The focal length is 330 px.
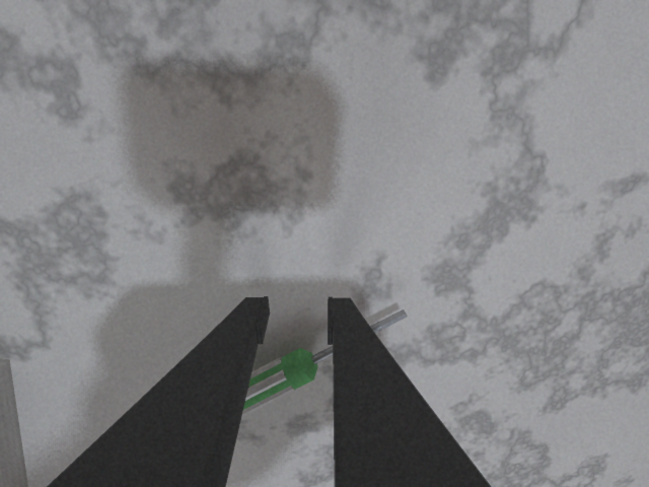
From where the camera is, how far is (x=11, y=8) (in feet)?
0.27

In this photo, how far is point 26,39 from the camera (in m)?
0.09

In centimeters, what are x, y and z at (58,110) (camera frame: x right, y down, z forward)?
(-7.5, -3.7, 9.2)

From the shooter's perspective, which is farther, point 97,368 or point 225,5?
point 97,368

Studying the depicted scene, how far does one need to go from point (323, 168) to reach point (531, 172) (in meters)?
0.07

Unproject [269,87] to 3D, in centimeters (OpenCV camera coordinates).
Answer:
(-1.6, -4.5, 9.5)

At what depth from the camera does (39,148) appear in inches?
3.72

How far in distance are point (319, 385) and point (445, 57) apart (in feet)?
0.40

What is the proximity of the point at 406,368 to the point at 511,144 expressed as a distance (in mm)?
92

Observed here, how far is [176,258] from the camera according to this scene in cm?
10.9

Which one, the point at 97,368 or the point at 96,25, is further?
the point at 97,368

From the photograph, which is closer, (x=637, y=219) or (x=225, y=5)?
(x=225, y=5)

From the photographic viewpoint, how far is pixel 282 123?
0.323 ft

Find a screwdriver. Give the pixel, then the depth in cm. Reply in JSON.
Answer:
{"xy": [293, 371], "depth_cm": 11.4}

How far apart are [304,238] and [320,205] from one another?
0.01 m

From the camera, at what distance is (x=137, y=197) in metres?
0.10

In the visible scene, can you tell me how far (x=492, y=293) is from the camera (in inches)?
4.93

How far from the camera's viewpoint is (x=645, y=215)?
0.12 m
